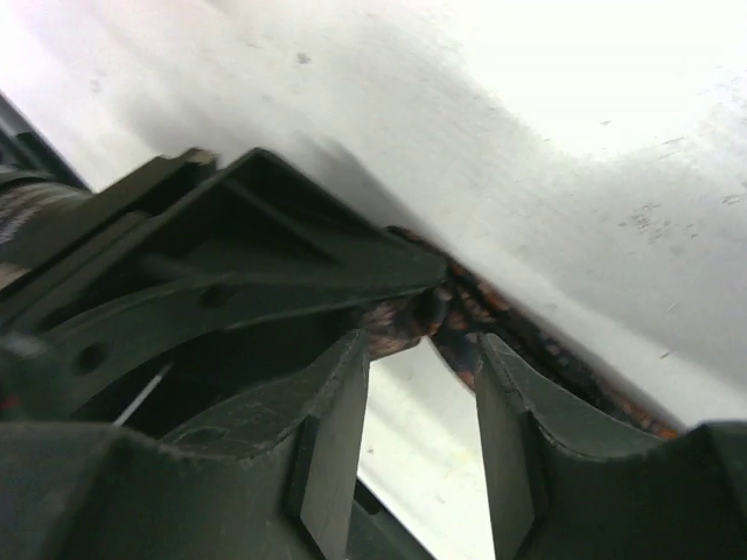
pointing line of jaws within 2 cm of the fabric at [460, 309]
nope
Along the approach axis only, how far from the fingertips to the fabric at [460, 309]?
3.3 cm
